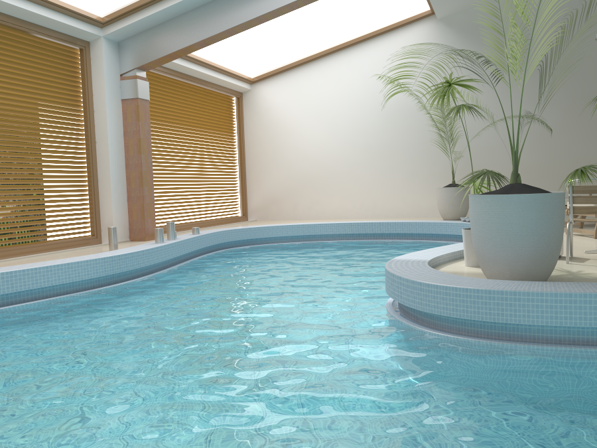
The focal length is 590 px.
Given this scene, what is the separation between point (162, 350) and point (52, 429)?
48.2 inches

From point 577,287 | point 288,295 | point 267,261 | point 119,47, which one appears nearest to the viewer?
point 577,287

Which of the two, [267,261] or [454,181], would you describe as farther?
[454,181]

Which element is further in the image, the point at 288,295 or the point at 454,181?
the point at 454,181

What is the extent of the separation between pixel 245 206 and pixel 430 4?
19.5 ft

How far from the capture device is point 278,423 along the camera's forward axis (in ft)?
8.23

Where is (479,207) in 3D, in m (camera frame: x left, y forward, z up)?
(-1.27, 4.10, 0.12)

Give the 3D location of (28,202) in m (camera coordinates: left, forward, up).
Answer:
(3.61, 7.97, 0.29)

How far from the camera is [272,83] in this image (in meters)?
13.6

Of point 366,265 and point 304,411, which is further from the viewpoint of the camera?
point 366,265

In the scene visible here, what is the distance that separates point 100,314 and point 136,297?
77 cm

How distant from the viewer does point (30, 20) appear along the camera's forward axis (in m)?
7.68

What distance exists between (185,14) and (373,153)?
18.3ft

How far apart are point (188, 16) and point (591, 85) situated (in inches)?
308

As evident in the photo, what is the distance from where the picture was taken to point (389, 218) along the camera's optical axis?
42.3 ft

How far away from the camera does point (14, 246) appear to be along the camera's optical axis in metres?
7.75

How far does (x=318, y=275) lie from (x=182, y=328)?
2.55 m

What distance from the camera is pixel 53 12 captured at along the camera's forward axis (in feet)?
25.6

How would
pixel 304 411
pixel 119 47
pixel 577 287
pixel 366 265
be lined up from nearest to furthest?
1. pixel 304 411
2. pixel 577 287
3. pixel 366 265
4. pixel 119 47

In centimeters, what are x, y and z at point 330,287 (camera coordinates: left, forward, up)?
(-32, 586, -63)

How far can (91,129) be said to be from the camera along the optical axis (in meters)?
8.81

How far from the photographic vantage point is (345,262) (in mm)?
7704

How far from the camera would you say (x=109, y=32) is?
868cm
